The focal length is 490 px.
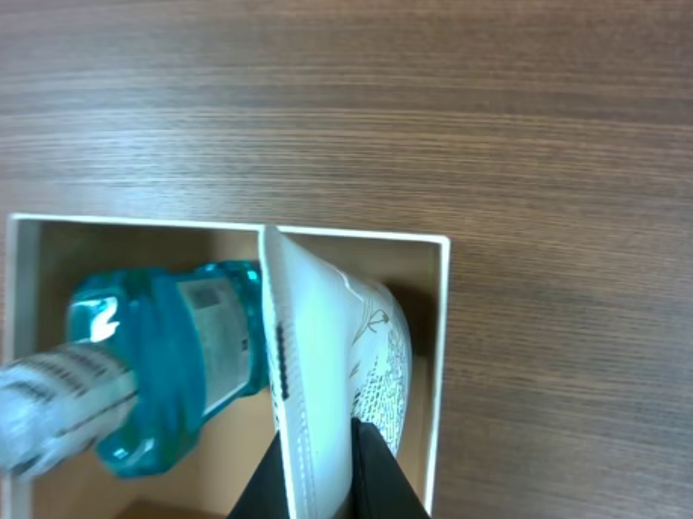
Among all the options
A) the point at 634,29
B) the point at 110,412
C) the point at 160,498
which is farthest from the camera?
the point at 160,498

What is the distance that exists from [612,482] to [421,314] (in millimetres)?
139

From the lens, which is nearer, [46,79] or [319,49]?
[319,49]

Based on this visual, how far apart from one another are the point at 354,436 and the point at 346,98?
23.8 cm

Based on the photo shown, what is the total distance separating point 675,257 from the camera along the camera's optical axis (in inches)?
10.33

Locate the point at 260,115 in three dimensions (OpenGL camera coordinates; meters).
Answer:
(-0.052, 0.087, -0.295)

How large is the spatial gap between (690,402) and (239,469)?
26.1 cm

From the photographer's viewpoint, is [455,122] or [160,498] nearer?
[455,122]

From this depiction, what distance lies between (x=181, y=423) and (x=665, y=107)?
0.282 m

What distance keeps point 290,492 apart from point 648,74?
289 mm

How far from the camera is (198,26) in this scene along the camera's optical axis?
0.982 feet

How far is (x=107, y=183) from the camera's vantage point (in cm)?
31.2

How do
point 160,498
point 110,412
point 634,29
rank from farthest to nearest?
point 160,498
point 634,29
point 110,412

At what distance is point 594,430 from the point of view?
10.66 inches

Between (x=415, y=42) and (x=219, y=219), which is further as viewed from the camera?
(x=219, y=219)

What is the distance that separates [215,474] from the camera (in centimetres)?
30.6

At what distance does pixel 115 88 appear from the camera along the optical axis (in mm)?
309

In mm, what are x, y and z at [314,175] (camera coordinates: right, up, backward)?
(-19, 50, -291)

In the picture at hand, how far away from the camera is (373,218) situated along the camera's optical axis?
286 mm

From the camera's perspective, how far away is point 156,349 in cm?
16.7

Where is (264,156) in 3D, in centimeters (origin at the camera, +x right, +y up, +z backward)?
(-4.9, 6.2, -29.5)

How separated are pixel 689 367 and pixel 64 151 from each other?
39.4 cm

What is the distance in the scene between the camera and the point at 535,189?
0.894 ft
